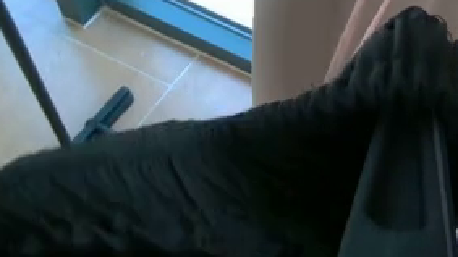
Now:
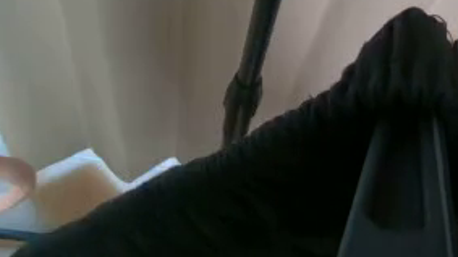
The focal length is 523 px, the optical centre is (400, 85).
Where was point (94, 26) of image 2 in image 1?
[352, 38]
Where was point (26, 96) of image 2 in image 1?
[281, 85]
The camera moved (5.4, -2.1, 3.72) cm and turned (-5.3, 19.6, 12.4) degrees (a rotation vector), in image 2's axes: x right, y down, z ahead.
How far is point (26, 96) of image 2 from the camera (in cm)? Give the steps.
In image 1: (281, 85)
Lens distortion: too large to triangulate
Estimated depth ≈ 90.8 cm
